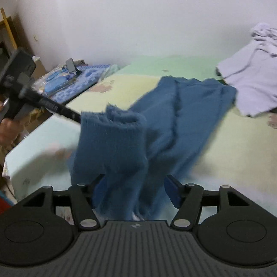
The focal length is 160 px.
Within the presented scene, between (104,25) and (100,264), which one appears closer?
(100,264)

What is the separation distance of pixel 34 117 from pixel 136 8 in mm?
1152

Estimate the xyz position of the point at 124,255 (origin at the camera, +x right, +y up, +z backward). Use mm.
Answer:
(-4, -36, -40)

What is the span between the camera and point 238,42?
0.421m

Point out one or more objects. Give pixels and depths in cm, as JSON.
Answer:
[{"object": "bed", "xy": [254, 153], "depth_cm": 21.4}]

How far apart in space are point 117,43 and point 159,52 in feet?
0.913

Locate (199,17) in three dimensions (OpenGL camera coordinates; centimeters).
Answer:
(23.9, 47.2, -44.9)

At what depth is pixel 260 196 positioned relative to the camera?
16.2 centimetres

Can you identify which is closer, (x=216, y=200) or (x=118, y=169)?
(x=216, y=200)

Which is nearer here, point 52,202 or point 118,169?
point 52,202

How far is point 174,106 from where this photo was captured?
0.320 metres

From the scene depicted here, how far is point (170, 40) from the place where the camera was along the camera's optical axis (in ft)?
1.997

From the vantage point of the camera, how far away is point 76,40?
3.175 feet

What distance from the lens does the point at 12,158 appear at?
1.282 ft

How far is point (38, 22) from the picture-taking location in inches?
41.31

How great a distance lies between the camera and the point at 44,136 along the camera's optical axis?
0.422 meters

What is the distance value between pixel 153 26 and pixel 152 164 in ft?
2.187

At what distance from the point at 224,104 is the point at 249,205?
0.288 metres
